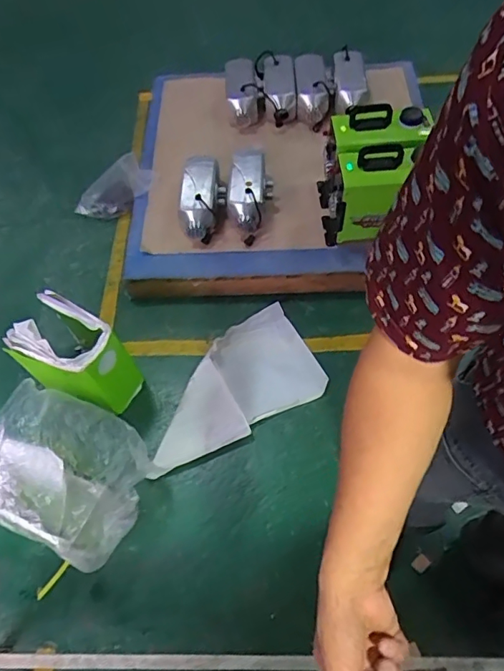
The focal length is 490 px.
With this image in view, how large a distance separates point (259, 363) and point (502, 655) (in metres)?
0.933

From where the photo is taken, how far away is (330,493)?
1341 millimetres

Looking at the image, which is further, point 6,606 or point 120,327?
point 120,327

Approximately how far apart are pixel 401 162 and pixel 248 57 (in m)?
1.076

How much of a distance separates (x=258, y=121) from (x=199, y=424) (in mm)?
1253

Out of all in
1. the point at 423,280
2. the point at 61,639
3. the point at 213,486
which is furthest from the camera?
the point at 213,486

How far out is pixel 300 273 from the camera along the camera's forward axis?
1.608m

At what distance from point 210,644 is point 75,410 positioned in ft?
2.109

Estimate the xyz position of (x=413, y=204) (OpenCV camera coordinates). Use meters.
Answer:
(0.106, -0.087, 0.326)

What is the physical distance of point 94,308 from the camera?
1.727m

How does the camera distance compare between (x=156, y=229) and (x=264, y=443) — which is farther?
(x=156, y=229)

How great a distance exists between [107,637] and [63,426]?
519mm

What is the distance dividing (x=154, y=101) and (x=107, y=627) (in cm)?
197.0

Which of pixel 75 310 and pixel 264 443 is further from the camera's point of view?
pixel 264 443

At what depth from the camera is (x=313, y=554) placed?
4.095 ft

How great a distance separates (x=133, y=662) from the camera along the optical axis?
108.3 centimetres

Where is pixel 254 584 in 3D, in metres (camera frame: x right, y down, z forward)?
(0.006, 0.628, 1.246)

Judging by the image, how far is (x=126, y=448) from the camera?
123.7 cm

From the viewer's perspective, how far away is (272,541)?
1.301 metres

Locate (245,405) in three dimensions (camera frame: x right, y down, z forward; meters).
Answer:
(-0.020, 0.204, 1.445)

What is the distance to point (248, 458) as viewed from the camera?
1.405m

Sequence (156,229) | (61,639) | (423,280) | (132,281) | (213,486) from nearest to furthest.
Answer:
(423,280) → (61,639) → (213,486) → (132,281) → (156,229)

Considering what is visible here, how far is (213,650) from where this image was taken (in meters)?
1.155
